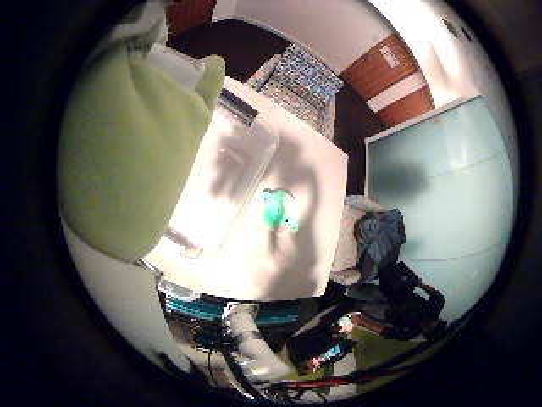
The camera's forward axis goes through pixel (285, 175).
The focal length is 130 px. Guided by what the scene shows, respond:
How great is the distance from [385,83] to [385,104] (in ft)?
2.534

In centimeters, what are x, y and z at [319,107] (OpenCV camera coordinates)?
(33.9, -71.1, 126.2)

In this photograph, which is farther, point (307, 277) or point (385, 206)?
point (385, 206)

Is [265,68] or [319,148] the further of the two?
[265,68]

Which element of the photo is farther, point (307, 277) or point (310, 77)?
point (310, 77)

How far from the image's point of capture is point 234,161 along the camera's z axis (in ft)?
1.318

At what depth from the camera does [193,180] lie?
1.064 ft

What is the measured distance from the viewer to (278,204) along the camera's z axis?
38.1 cm

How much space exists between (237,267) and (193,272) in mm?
148

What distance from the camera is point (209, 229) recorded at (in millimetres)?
312

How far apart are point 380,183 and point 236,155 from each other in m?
2.467

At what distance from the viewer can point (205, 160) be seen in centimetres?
35.4

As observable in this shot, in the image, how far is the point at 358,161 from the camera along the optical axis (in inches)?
90.39

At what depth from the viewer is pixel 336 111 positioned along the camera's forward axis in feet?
7.736

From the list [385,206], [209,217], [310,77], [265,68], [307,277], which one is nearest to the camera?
[209,217]

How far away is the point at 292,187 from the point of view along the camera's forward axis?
0.515 meters

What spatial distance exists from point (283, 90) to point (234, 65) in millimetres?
1143

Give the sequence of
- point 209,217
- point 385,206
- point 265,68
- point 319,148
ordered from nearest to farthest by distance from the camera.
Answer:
point 209,217, point 319,148, point 265,68, point 385,206

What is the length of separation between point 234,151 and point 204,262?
0.370 meters

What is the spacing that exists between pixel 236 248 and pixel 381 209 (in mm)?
1515

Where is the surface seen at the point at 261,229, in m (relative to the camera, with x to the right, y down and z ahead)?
(-0.091, 0.196, 0.417)

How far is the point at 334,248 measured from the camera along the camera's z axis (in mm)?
558

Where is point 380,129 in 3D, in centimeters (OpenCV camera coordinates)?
(313.9, -148.6, 359.0)
